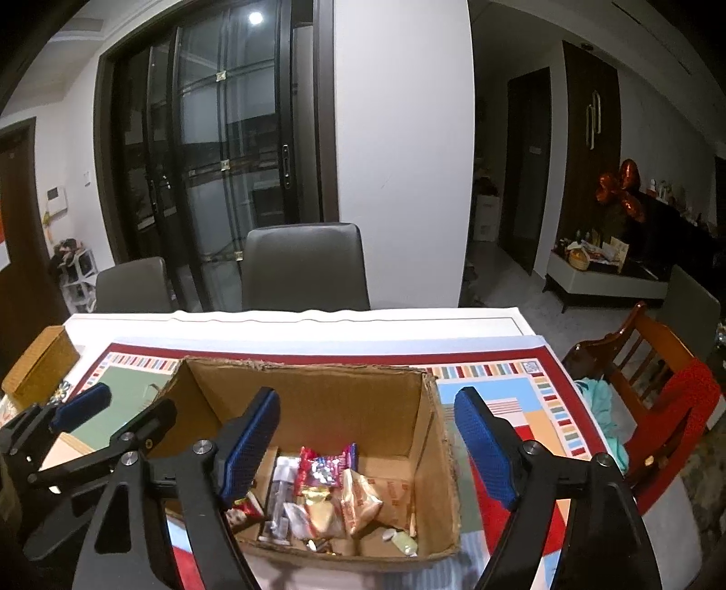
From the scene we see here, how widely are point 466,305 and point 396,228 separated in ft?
3.271

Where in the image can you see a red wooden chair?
(649, 386)

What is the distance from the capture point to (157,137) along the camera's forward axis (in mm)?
1025

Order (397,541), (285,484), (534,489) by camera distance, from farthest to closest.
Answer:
(285,484), (397,541), (534,489)

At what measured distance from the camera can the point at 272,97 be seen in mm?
961

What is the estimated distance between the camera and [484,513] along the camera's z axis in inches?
8.81

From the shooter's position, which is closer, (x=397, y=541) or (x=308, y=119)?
(x=397, y=541)

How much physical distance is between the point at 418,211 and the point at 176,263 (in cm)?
149.8

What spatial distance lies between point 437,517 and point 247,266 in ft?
2.698

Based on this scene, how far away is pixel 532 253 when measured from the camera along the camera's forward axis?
2.357 m

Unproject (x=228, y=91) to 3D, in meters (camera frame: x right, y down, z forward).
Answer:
(-0.679, -1.082, 0.922)

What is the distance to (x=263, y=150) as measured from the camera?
110.8 centimetres

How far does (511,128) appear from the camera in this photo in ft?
7.447

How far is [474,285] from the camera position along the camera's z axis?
7.285ft

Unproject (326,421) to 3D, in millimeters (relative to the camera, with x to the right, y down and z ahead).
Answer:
(-40, 105, 255)

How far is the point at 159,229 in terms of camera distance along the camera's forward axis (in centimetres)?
132.6

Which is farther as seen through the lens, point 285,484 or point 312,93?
point 312,93

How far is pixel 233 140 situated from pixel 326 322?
45.84 inches
